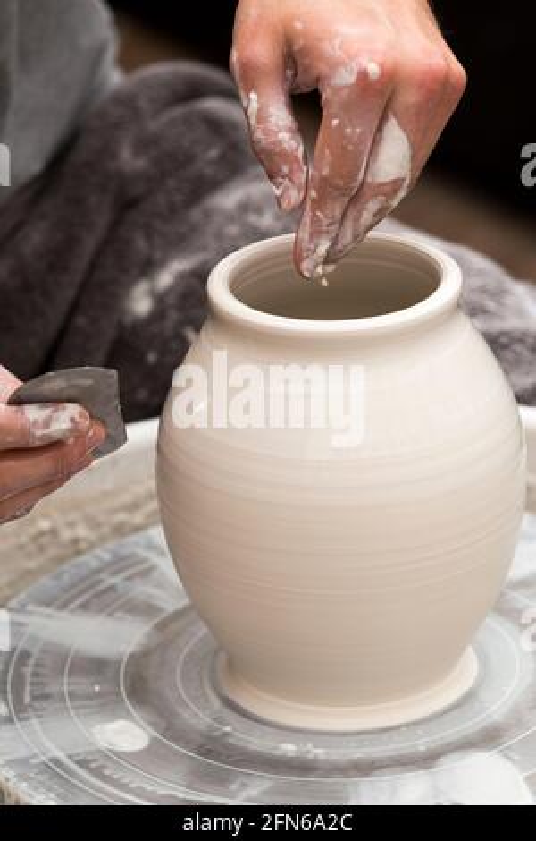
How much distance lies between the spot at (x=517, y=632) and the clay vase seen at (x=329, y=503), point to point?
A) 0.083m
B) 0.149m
B) 0.149m
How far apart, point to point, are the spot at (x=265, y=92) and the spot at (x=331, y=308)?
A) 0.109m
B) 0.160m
A) 0.109m
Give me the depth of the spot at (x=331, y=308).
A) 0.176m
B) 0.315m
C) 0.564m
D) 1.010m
D) 1.010m
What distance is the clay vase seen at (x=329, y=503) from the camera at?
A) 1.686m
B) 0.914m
B) 0.914m
